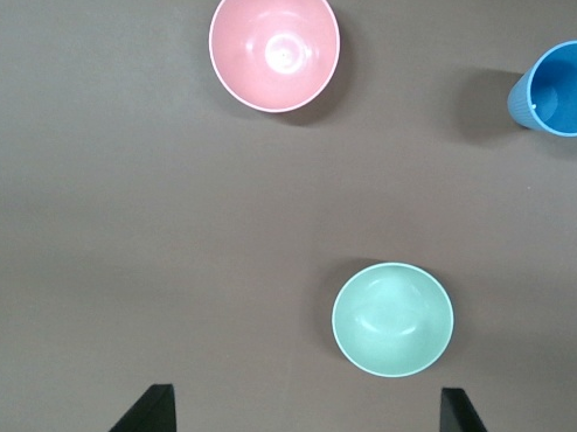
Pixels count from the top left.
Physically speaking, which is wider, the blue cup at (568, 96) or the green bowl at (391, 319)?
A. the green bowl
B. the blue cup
A. the green bowl
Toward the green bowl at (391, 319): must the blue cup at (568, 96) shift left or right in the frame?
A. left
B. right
A. left
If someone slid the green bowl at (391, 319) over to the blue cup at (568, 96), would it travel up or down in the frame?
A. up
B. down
A. up
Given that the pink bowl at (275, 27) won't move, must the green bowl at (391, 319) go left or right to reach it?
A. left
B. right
A. left
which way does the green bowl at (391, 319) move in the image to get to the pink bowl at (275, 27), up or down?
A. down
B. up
B. up
